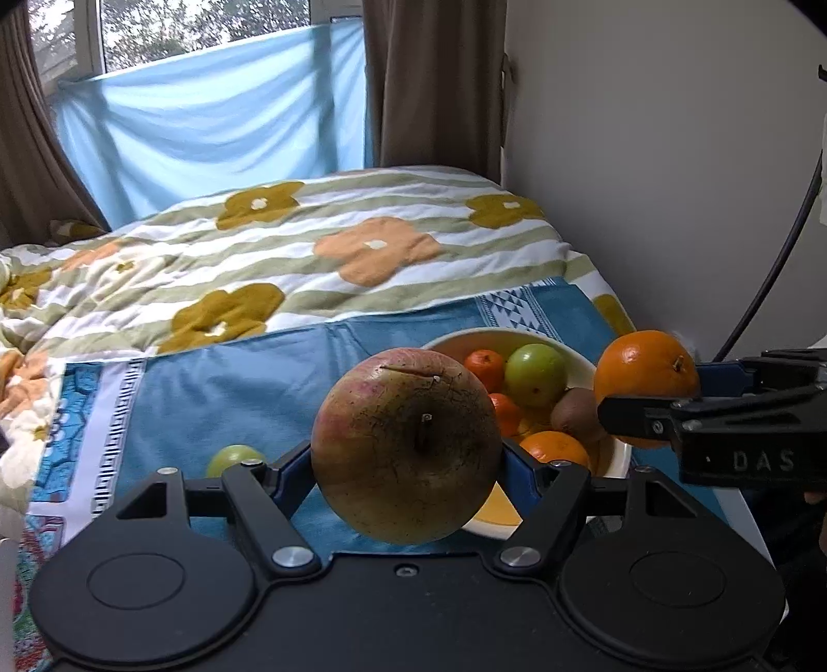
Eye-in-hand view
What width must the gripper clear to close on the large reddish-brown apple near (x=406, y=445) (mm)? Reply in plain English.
Approximately 62 mm.

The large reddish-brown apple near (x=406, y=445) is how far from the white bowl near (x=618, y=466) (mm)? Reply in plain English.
It's about 225 mm.

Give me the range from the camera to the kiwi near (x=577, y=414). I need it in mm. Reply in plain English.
272 mm or so.

